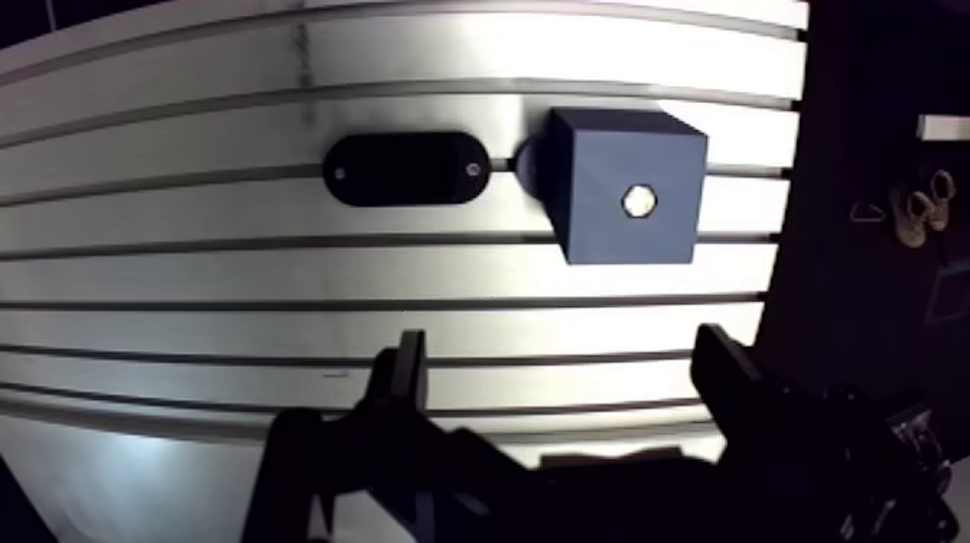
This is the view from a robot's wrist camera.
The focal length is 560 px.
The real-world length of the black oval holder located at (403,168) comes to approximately 10.4 cm.
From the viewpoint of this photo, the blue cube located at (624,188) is 27.6 cm away.
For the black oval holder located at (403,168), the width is 4.5 cm.
